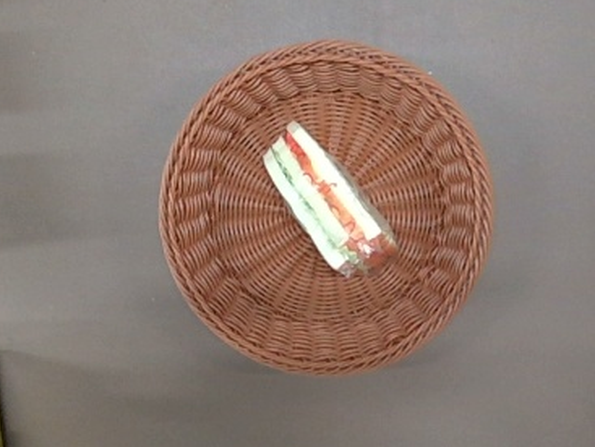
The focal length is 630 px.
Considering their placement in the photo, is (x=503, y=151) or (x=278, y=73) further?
(x=503, y=151)

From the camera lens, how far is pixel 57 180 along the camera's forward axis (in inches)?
24.56

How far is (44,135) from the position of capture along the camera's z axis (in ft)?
2.03

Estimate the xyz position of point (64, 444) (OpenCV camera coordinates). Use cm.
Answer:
(-25.0, 23.7, 65.6)

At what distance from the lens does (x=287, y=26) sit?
59.6 cm

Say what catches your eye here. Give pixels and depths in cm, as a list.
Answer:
- basket (232, 285): 60.7 cm
- sandwich (328, 200): 51.0 cm

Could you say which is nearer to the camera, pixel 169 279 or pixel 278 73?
pixel 278 73

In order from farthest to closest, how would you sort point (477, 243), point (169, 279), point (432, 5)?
point (169, 279) → point (432, 5) → point (477, 243)

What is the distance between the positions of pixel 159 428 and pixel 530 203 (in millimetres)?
441

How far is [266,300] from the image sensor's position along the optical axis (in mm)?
612

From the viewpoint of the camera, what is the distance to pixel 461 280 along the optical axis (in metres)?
0.56

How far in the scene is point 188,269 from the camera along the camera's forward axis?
57.7 cm

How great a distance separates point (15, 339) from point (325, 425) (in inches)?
13.08

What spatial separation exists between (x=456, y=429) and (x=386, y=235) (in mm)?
262

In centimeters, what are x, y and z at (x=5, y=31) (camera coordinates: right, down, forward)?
(-26.9, -17.5, 61.0)

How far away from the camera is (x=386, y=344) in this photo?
581mm

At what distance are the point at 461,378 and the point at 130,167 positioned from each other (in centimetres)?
39.0

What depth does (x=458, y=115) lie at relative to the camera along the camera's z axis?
0.54 m
